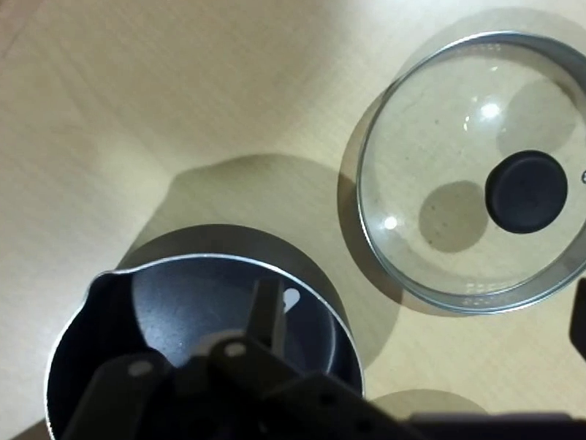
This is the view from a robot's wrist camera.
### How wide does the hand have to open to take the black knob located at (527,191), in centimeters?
5.4 cm

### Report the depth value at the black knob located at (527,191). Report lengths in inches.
13.8 in

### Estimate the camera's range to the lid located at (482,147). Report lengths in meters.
0.418 m

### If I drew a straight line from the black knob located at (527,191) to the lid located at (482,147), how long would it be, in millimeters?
80 mm

